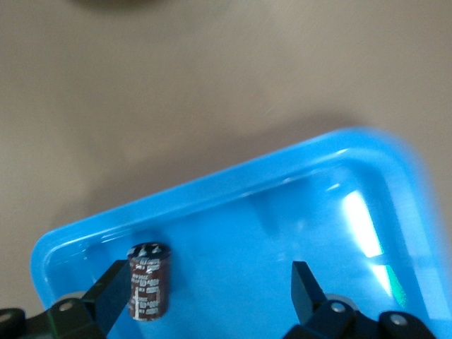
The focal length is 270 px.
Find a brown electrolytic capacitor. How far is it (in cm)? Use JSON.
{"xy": [148, 289], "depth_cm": 18.2}
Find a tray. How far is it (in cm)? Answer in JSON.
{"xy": [211, 187], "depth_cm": 15.6}
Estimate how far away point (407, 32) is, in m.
0.154
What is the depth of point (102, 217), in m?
0.174
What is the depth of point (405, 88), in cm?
15.9
